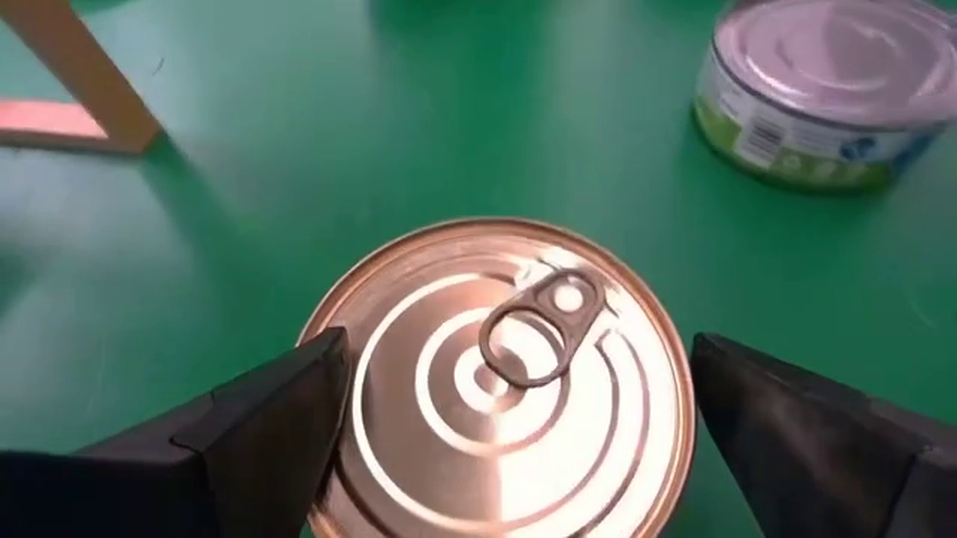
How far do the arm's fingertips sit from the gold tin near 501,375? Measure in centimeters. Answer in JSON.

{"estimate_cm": 1.4}

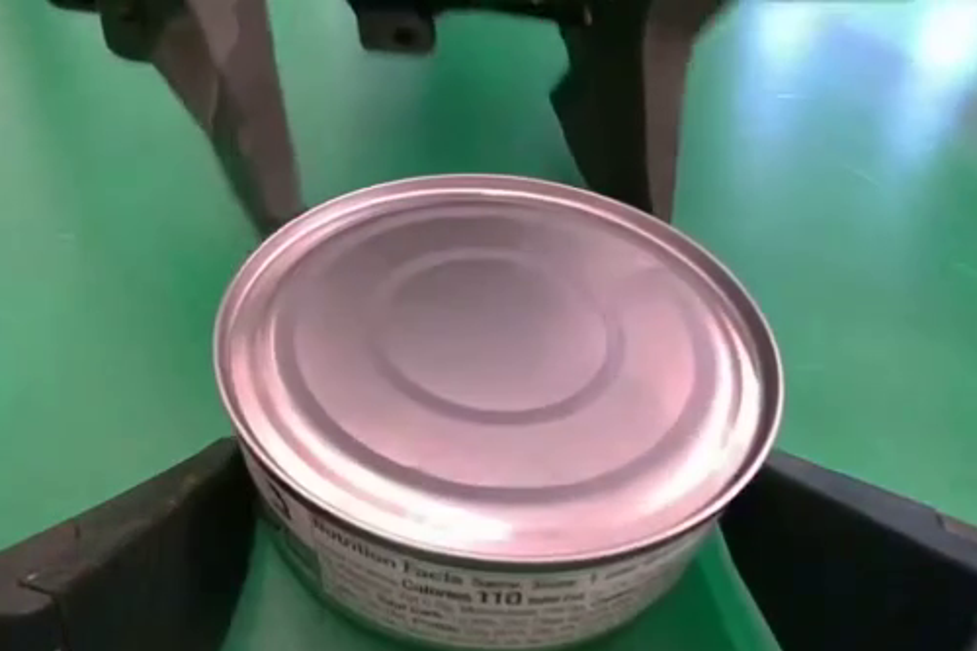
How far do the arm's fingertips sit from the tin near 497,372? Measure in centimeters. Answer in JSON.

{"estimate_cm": 2.0}

